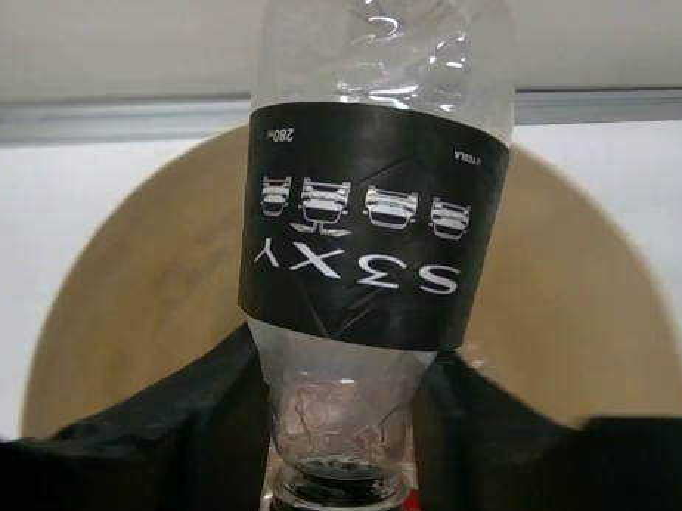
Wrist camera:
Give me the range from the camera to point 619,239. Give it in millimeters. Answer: 228 millimeters
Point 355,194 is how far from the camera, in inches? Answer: 4.2 inches
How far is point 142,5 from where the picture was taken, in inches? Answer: 18.8 inches
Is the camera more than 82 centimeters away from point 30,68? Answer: no
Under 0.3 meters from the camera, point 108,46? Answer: no
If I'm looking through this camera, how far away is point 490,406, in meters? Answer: 0.085 meters
